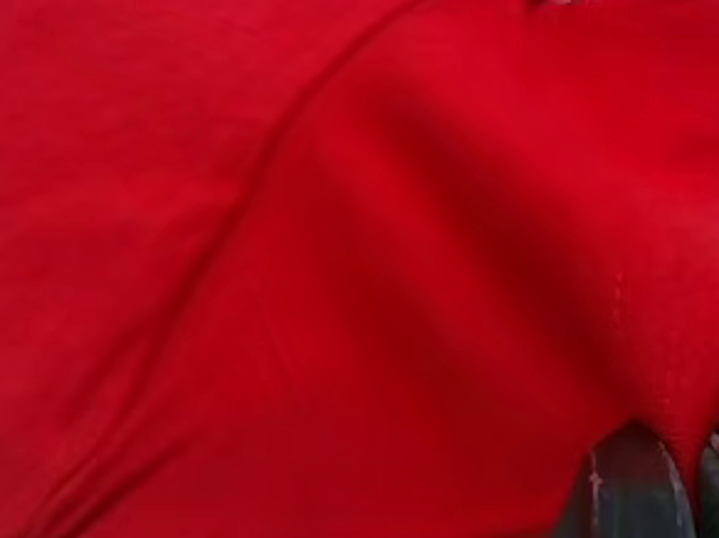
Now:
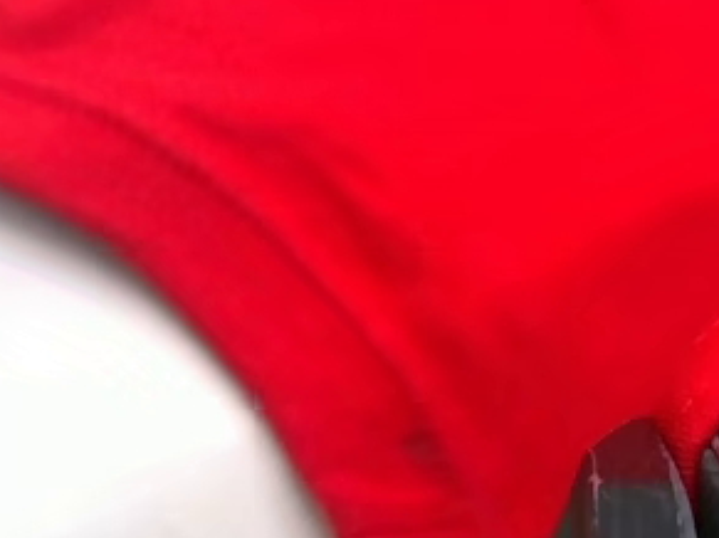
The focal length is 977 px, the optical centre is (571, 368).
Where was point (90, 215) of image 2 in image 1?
out of view
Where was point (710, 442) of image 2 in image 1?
on the gripper
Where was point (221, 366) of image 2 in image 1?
out of view
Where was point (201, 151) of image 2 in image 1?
out of view
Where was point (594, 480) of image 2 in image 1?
on the gripper
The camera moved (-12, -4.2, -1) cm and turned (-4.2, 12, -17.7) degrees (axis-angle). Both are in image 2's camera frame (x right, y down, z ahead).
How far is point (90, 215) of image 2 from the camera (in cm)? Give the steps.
Same point in image 1: out of view, so can't triangulate
Estimated depth ≈ 13.5 cm
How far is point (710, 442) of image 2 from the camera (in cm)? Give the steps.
Same point in image 1: it moves with the camera, so can't triangulate
Estimated depth ≈ 8.4 cm
